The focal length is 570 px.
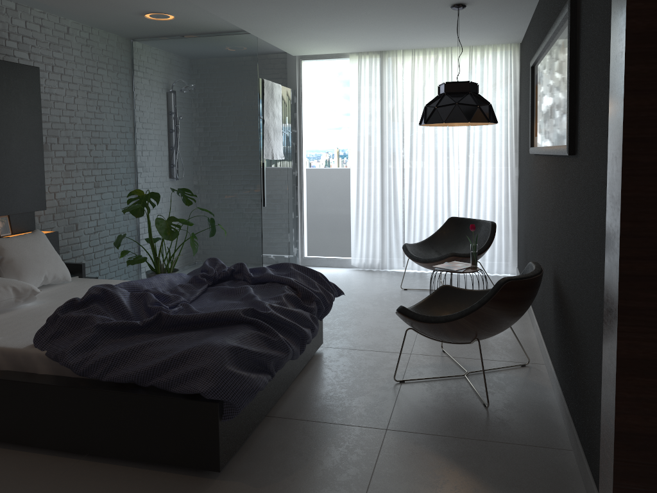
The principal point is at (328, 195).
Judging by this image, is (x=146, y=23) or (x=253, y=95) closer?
(x=146, y=23)

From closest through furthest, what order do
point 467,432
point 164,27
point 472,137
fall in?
point 467,432 → point 164,27 → point 472,137

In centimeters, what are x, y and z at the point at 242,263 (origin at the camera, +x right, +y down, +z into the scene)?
(-56, 44, 368)

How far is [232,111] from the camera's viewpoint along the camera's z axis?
565cm

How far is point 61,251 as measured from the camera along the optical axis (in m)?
4.91

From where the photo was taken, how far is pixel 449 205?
6260 mm

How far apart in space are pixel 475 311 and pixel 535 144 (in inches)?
73.6

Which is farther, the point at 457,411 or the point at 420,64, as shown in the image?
the point at 420,64

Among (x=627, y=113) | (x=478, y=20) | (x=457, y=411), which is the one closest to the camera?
(x=627, y=113)

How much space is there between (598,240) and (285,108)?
15.1ft

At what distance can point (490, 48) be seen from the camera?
6092mm

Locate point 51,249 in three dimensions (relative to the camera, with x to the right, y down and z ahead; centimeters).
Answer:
(-199, 38, 405)

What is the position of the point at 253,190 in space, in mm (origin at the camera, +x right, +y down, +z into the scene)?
(-753, -56, 5657)

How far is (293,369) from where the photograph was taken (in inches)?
131

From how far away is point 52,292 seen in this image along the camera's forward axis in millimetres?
3842

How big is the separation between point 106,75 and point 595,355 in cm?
492

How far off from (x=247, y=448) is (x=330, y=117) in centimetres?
459

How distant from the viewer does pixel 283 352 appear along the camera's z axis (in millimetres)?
2758

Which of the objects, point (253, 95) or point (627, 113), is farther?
point (253, 95)

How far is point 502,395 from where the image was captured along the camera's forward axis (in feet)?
10.4

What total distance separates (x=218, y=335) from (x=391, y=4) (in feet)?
9.41

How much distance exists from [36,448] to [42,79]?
3.11 m

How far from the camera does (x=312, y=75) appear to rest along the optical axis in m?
6.71
